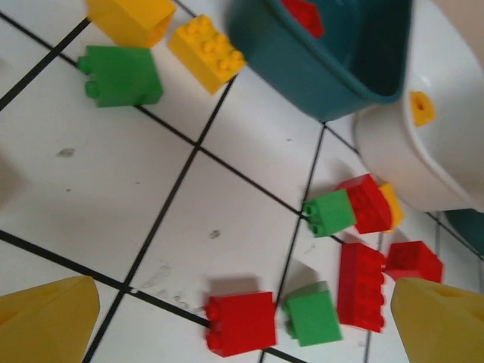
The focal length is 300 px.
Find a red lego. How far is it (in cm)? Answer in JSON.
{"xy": [243, 321], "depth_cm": 17.5}
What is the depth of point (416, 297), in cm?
8.3
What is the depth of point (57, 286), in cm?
8.3
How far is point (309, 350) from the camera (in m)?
0.212
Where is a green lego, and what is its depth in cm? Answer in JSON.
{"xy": [123, 75], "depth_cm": 17.5}
